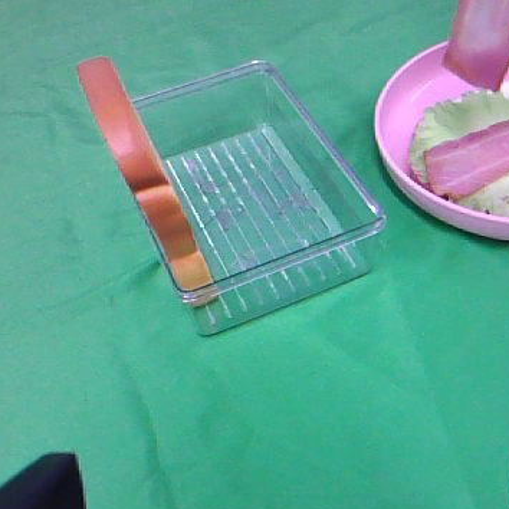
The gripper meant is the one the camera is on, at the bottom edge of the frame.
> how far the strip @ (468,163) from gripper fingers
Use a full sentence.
Distance from the claw tips to the strip @ (468,163) is estimated at 384 millimeters.
